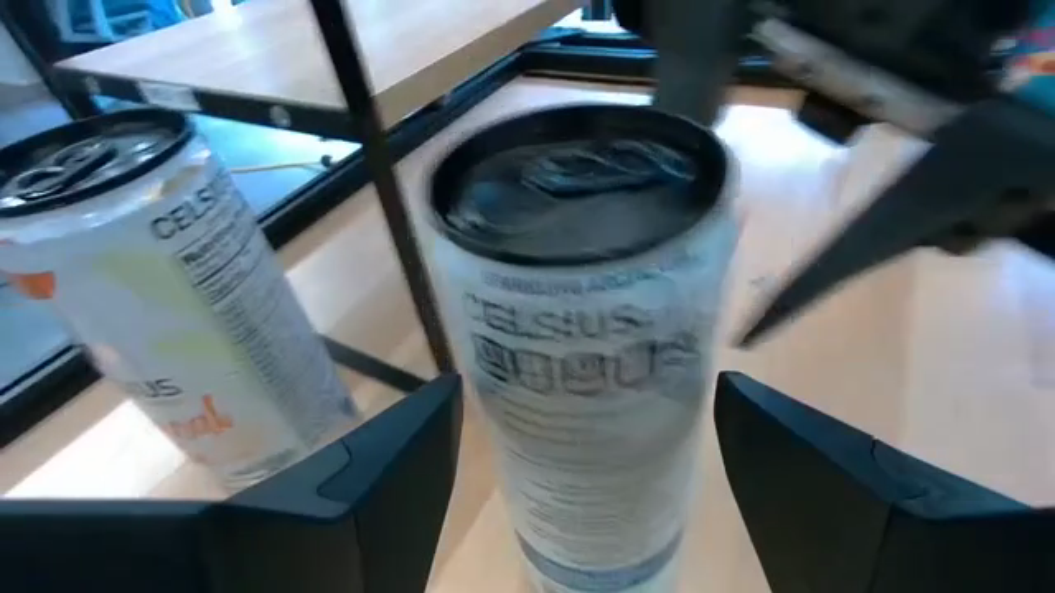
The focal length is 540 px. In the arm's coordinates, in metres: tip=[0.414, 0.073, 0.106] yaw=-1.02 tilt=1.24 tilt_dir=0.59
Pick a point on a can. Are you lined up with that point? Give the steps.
Can: at (581, 313)
Going straight down, the gripper lands at: (581, 395)
Offset right in the image ≈ 0.000 m
Offset up in the image ≈ -0.011 m (measured in the arm's xy plane; from this camera angle, the point appears above the landing spot)
Image right, in the arm's axes = (cos(yaw), sin(yaw)) = (cos(-1.02), sin(-1.02)) = (0.523, -0.852)
Image up, in the arm's axes = (-sin(yaw), cos(yaw)) = (0.852, 0.523)
Move = offset right × image right + offset up × image up = 0.000 × (0.523, -0.852) + (-0.011) × (0.852, 0.523) = (-0.009, -0.006) m
Target = tip + move = (0.414, 0.073) + (-0.009, -0.006) = (0.405, 0.067) m
Length of the move = √((-0.009)² + (-0.006)²) = 0.011 m
Lined up (within 0.02 m)? 0.011 < 0.02, so yes
